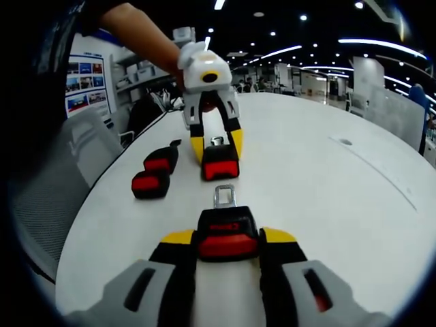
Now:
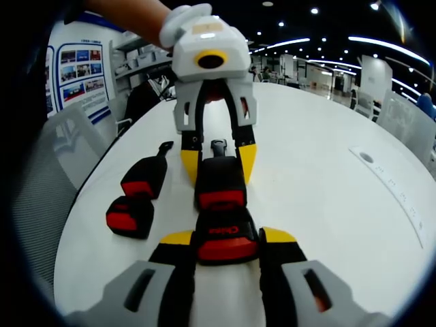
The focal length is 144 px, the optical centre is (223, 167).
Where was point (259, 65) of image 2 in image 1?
[254, 76]
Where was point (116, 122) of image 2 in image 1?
[118, 135]
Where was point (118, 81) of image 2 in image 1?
[119, 95]
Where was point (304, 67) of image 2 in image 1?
[299, 74]
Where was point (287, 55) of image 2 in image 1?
[281, 64]
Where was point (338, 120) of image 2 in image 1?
[324, 117]
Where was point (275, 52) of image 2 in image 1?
[269, 62]
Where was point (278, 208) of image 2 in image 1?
[263, 173]
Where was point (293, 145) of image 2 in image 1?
[278, 136]
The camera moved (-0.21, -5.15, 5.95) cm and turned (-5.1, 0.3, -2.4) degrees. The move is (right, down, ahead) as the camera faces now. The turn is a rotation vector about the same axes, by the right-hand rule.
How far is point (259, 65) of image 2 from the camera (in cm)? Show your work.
Same point in image 1: (254, 76)
Lens distortion: too large to triangulate
Depth by eye: about 507.9 cm
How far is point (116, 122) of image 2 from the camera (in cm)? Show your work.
Same point in image 1: (118, 135)
Lens distortion: too large to triangulate
Depth by eye: about 147.8 cm
